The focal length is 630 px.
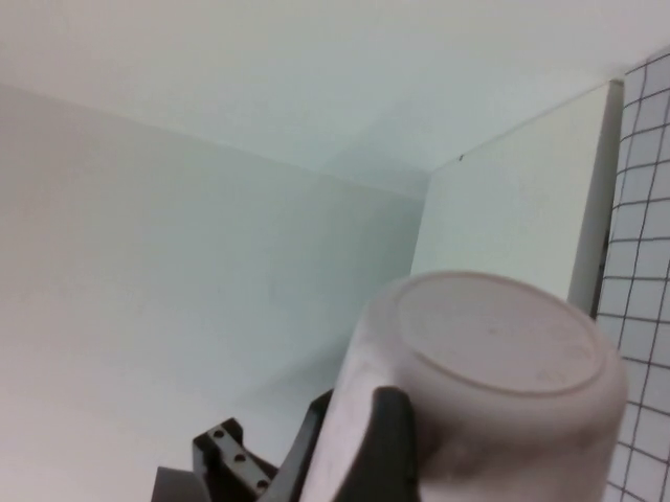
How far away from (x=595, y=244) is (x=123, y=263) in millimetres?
1093

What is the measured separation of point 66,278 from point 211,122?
0.493 meters

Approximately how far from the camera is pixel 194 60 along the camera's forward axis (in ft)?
3.579

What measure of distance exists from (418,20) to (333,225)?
0.905 m

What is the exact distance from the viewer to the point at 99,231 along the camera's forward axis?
4.925 ft

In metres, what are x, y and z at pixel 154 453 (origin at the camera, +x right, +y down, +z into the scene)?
(-0.398, 0.450, 1.473)

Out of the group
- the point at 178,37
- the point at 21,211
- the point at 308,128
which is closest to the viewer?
the point at 178,37

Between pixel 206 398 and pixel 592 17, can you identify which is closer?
pixel 592 17

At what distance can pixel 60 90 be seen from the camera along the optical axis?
4.814 ft

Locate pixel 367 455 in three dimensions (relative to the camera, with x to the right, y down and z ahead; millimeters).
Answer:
(6, 27, 88)

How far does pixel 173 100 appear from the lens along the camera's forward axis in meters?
1.349

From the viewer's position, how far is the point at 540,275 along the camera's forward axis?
0.852 meters

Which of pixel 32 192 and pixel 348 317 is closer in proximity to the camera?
pixel 32 192

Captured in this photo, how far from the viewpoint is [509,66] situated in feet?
2.779

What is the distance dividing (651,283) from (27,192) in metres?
1.327

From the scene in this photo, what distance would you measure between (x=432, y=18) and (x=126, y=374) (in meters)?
1.079

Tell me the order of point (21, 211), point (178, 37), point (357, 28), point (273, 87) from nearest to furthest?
point (357, 28)
point (178, 37)
point (273, 87)
point (21, 211)

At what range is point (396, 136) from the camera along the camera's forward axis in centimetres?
124.6

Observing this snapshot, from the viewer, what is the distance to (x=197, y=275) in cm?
154.7

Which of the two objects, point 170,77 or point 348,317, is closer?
point 170,77

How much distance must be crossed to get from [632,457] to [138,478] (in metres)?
1.160

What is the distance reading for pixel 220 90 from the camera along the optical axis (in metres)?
1.212

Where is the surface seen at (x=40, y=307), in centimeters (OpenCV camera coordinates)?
(-65.0, 11.1, 145.0)
